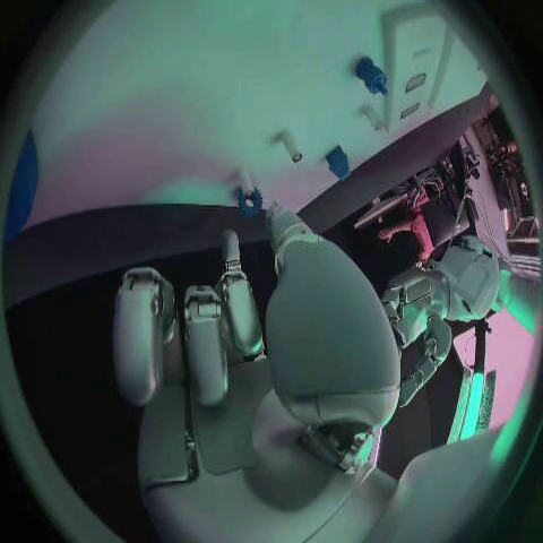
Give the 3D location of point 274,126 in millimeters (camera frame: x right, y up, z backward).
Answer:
(5, 76, -83)

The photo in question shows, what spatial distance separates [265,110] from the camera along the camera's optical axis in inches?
2.75

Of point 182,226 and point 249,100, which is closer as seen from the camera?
point 249,100

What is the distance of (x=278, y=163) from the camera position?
12.0cm

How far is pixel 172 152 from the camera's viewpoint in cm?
6.6

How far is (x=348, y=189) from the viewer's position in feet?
0.831

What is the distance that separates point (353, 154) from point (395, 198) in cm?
132.1

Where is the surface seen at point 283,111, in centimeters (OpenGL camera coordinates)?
(1.0, 7.9, -7.5)

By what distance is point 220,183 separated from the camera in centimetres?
11.1

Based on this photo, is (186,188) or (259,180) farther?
(259,180)

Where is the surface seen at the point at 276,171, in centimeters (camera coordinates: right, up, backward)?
(0.9, 7.3, -12.8)

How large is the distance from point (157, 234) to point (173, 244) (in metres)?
0.035

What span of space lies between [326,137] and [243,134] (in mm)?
76

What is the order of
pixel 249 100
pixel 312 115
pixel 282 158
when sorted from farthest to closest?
pixel 282 158 > pixel 312 115 > pixel 249 100

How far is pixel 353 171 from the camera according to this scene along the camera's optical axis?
0.615ft

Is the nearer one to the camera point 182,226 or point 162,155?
point 162,155

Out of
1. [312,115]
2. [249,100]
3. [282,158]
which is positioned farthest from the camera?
[282,158]

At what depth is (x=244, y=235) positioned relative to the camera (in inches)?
10.19

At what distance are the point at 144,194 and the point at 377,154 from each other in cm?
27.0

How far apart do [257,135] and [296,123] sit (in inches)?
1.16

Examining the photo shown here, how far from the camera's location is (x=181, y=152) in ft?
0.229

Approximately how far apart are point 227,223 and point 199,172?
0.093 m

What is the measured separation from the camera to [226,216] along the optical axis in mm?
167
